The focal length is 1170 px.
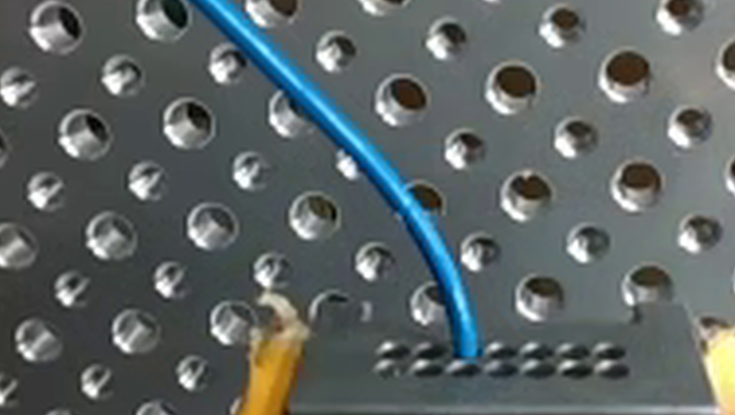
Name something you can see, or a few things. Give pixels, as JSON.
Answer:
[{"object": "blue cable", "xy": [236, 41]}]

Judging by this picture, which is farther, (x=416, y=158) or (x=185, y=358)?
(x=185, y=358)

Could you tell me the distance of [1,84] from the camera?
0.23 meters

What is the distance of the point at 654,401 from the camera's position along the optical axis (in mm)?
110

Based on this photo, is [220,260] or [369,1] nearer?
[369,1]

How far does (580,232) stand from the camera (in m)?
0.21

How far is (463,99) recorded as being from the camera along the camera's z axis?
208 millimetres

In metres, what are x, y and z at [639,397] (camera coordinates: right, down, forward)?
(0.026, 0.018, 0.111)

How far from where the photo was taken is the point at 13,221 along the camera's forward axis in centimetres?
23.4

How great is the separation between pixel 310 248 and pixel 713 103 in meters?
0.08

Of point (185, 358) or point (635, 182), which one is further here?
point (185, 358)

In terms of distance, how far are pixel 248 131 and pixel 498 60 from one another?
1.89 inches

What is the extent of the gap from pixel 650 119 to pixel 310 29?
6.2 centimetres

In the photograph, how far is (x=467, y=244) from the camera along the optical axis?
21.7cm

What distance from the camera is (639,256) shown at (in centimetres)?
21.1

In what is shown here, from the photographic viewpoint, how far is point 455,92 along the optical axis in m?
0.21

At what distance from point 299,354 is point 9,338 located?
0.441 ft

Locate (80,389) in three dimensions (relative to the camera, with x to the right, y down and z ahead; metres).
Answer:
(-0.057, 0.037, 0.244)
